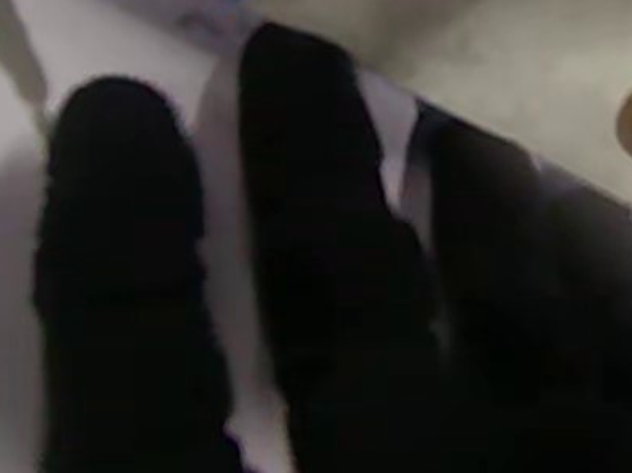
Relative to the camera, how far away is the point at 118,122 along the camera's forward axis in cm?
10.9

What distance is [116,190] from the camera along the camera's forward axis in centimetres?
10.4

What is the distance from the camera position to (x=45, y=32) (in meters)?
0.123

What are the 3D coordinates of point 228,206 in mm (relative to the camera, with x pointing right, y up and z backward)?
(-11, 4, -124)

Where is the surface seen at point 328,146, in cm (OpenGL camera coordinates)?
(0.2, 1.1, -10.9)

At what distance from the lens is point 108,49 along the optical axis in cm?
12.5

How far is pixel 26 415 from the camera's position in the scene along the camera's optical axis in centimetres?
12.0

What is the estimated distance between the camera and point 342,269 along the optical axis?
0.326 ft

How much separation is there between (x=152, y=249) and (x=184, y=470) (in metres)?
0.024

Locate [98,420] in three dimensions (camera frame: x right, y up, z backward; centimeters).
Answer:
(-1.9, -1.7, -9.4)

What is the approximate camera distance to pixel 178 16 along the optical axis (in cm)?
12.9

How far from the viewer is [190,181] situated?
0.110 m

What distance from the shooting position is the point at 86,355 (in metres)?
0.097
